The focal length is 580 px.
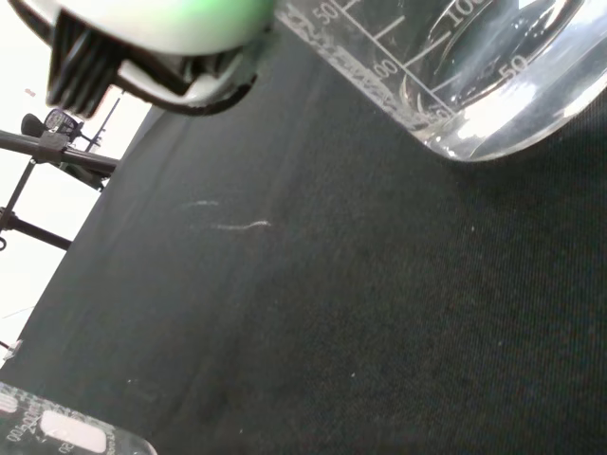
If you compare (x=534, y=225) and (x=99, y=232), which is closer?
(x=534, y=225)

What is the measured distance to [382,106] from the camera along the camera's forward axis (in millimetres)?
145

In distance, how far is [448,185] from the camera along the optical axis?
15.6 cm

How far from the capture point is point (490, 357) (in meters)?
0.115

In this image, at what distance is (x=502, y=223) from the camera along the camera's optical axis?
132 mm

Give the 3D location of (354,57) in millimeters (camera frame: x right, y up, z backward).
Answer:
(11, 39, -131)

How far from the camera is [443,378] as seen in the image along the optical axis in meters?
0.121

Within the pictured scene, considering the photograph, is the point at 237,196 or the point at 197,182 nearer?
the point at 237,196

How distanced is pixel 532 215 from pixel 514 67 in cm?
3.3

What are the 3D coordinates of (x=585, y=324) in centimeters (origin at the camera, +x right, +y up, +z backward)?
(4.9, -1.7, -10.3)

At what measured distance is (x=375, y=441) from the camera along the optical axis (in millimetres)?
127

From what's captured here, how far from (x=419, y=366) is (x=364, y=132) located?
10.8 centimetres

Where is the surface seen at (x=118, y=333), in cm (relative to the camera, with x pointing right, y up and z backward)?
(-10.5, -5.9, -32.5)

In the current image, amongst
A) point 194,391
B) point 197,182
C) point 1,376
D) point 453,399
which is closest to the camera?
point 453,399

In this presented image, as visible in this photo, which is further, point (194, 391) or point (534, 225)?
point (194, 391)

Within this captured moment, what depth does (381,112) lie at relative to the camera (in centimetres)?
21.2

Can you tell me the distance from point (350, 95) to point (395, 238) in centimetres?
10.2

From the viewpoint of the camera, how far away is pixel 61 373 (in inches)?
14.87

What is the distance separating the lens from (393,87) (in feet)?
0.446

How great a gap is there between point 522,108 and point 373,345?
66 millimetres

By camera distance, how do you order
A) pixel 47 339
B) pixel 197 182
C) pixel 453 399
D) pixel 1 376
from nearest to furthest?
pixel 453 399 → pixel 197 182 → pixel 47 339 → pixel 1 376

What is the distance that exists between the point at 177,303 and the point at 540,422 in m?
0.202

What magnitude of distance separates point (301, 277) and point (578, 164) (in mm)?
96
